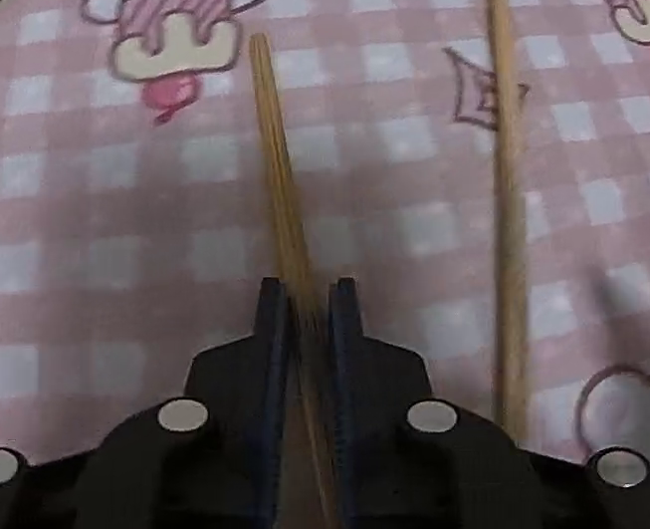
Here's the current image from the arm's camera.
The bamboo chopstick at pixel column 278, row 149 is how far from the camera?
Approximately 14.5 cm
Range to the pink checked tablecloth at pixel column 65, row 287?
Approximately 12.9 cm
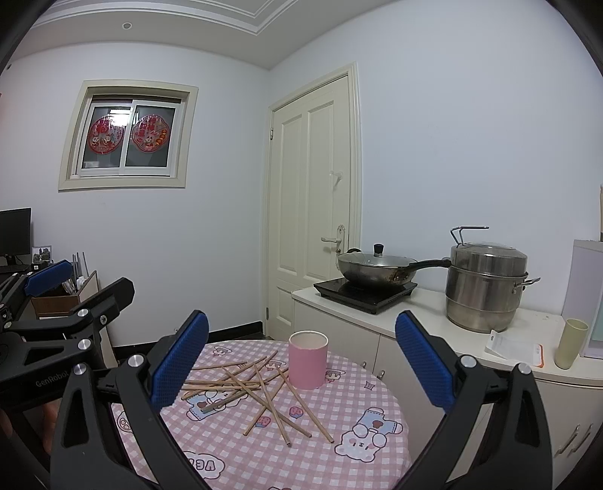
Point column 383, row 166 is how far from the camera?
Approximately 107.8 cm
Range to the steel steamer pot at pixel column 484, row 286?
Approximately 47.5 cm
